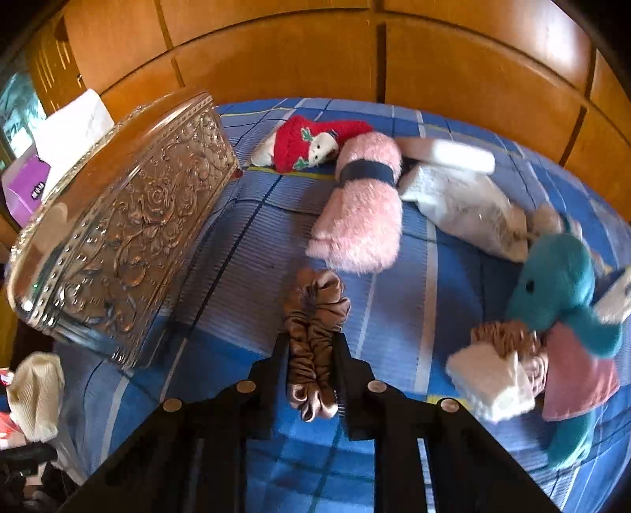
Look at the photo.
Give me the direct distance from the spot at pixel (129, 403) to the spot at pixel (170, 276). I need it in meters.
0.089 m

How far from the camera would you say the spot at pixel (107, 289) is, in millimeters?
80 mm

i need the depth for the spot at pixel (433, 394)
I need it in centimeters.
10.7 cm

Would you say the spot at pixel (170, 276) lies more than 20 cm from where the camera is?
no

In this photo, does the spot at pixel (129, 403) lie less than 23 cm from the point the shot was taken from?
yes

